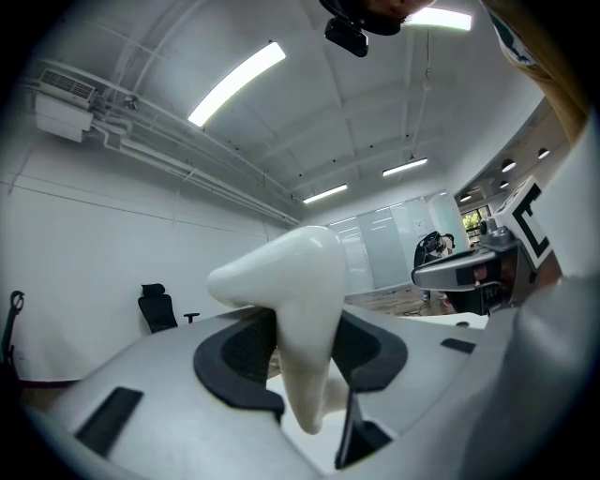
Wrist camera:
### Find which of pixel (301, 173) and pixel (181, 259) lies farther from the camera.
Pixel (301, 173)

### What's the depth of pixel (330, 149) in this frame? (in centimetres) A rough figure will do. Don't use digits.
Three hundred twelve centimetres

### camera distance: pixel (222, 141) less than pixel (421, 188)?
Yes

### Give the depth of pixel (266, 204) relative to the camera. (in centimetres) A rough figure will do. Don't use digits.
Three hundred twenty-nine centimetres

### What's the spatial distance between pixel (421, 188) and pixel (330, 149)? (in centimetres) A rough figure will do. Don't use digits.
Three hundred seven centimetres

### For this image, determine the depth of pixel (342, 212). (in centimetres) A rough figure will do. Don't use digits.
Four hundred forty-two centimetres

